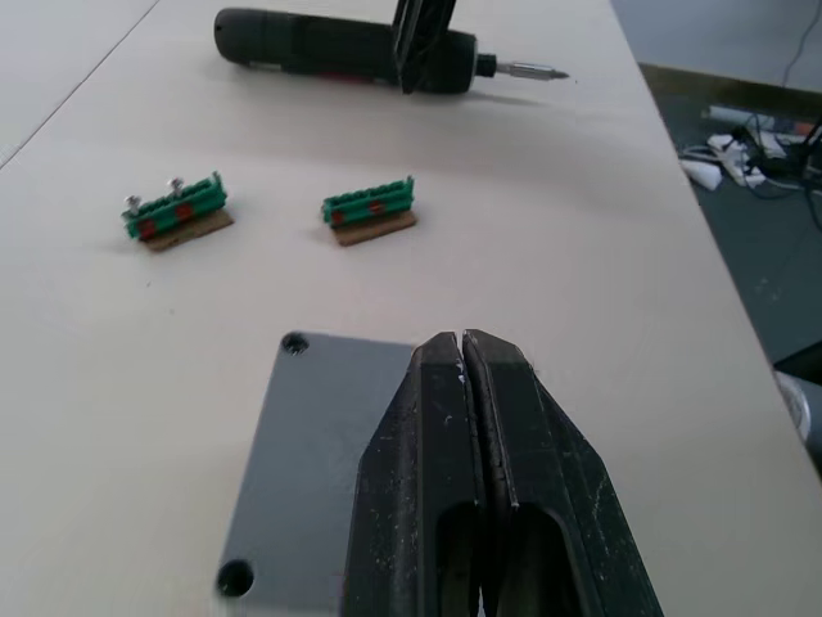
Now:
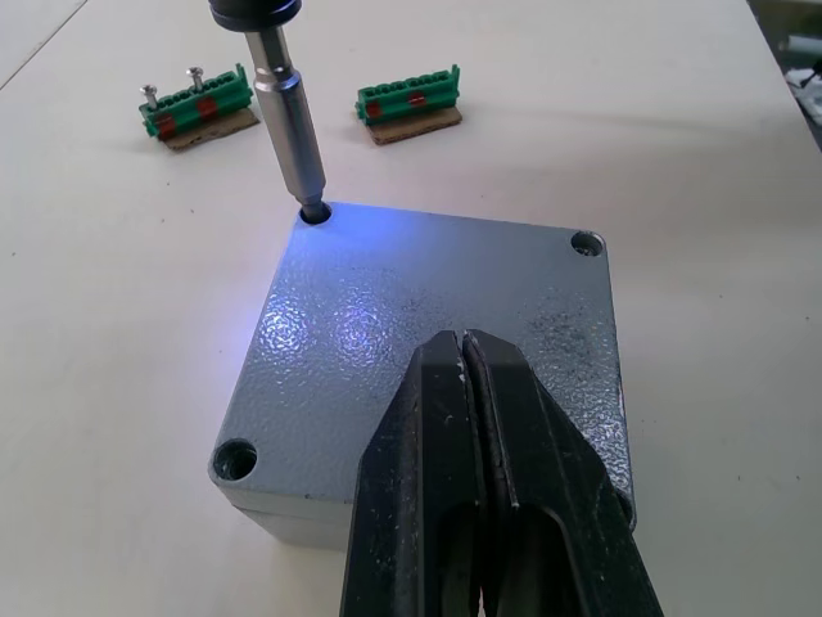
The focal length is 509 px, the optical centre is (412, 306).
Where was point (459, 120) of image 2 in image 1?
[414, 222]
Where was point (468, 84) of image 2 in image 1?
[422, 187]
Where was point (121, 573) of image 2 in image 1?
out of view
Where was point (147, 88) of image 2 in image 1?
[130, 198]
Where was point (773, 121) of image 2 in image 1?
[682, 222]
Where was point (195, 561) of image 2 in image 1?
out of view
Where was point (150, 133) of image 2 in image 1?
[131, 235]
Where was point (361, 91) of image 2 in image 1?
[327, 200]
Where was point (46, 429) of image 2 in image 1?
[37, 534]
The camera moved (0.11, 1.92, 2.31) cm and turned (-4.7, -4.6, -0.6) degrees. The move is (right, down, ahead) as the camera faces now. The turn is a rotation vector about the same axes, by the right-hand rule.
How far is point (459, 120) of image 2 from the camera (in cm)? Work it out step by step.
Match in image 1: (414, 222)
Lens distortion: small
With the camera's turn undone = (414, 222) rotated by (4.7, 4.6, 0.6) degrees = (456, 178)
Shift in y = 178 − 120 = 58 px
Pixels from centre = 178 − 306 = -128 px
Depth = (focal length × move down − pixels from centre × move ahead) / shift = (509 × 1.92 − (-128) × 2.31) / 58 = (977.28 − (-295.68)) / 58 = 1272.96 / 58 = 21.9 cm
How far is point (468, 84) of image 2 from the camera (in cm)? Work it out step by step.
Match in image 1: (422, 187)
Lens distortion: small
With the camera's turn undone = (422, 187) rotated by (4.7, 4.6, 0.6) degrees = (465, 142)
Shift in y = 142 − 84 = 58 px
Pixels from centre = 142 − 306 = -164 px
Depth = (focal length × move down − pixels from centre × move ahead) / shift = (509 × 1.92 − (-164) × 2.31) / 58 = (977.28 − (-378.84)) / 58 = 1356.12 / 58 = 23.4 cm
